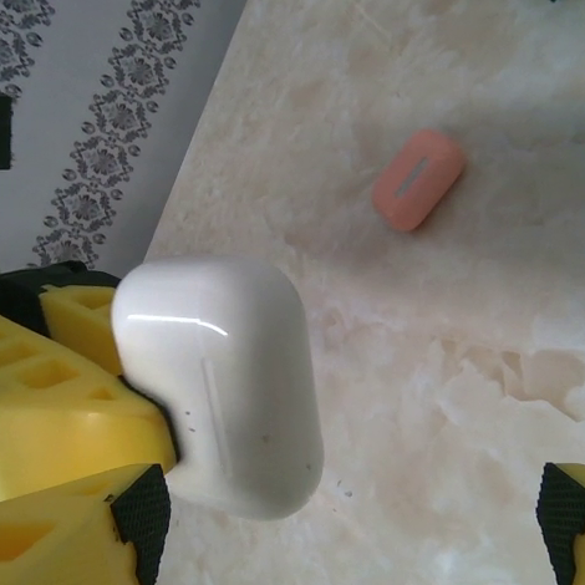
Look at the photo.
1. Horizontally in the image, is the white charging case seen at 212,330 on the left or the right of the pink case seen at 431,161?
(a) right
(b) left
b
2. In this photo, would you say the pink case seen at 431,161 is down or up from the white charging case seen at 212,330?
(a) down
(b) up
b
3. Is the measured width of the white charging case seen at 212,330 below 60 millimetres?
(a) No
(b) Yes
b
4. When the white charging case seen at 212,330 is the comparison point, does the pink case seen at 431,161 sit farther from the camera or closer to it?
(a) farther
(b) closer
a
